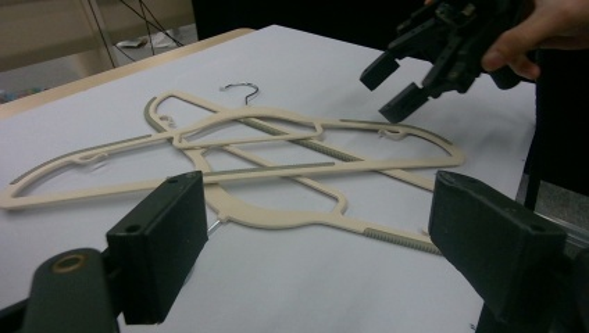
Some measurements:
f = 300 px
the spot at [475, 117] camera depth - 0.367 m
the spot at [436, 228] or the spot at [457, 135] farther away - The spot at [457, 135]
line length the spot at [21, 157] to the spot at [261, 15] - 1.121 m
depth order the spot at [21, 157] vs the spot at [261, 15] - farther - The spot at [261, 15]
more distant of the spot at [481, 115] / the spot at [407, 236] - The spot at [481, 115]
